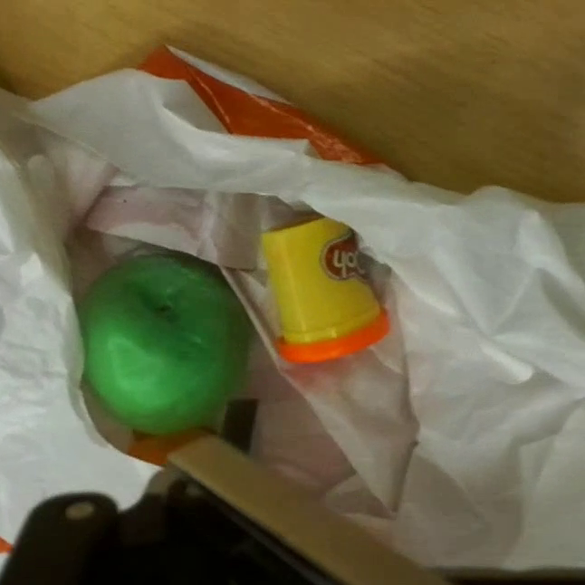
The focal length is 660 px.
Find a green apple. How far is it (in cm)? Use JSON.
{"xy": [162, 340], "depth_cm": 27.8}
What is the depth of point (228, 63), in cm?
28.0
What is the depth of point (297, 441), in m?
0.361
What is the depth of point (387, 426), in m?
0.321
